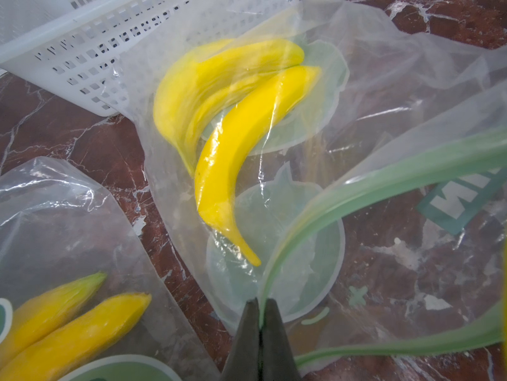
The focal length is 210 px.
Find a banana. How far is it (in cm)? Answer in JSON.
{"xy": [50, 310], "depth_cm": 15.3}
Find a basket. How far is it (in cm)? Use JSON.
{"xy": [57, 43], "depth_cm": 16.5}
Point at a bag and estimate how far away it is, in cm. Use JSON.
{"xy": [52, 254], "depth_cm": 16.7}
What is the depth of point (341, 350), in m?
0.146
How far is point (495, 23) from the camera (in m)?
0.236
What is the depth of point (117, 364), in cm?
13.3
